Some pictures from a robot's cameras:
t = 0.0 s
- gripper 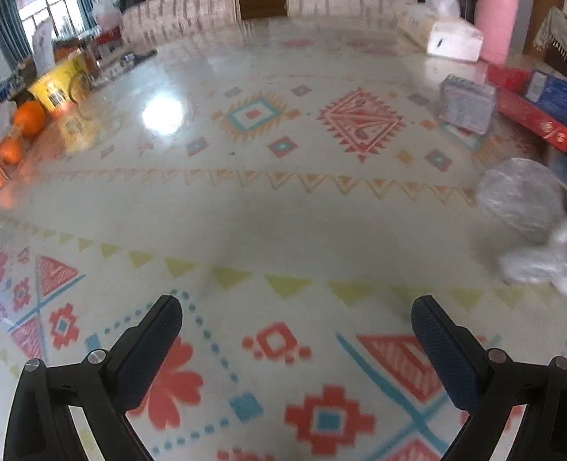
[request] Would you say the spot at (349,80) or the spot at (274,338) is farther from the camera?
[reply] spot at (349,80)
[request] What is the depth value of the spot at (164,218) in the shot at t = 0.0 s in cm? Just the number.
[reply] 16.5
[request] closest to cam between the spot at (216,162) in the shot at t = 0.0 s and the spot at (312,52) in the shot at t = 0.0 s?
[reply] spot at (216,162) in the shot at t = 0.0 s
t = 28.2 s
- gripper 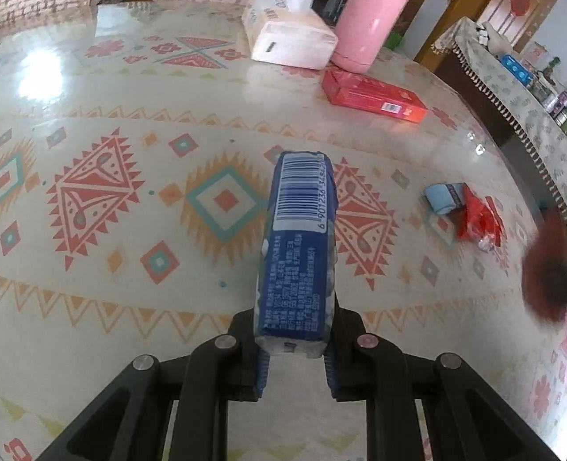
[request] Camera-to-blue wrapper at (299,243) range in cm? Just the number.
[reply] 8.6
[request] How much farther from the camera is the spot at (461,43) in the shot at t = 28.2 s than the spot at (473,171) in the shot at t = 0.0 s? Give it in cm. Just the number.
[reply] 86.5
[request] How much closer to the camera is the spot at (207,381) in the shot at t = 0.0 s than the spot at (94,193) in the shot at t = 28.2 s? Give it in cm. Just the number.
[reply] 3.6
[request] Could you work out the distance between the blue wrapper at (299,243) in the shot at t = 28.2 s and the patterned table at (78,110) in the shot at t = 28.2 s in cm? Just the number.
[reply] 22.9
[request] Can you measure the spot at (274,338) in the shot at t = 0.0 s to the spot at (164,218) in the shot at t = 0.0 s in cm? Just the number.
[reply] 10.4
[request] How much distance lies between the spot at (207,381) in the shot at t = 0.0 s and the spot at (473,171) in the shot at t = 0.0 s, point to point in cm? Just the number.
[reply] 21.0
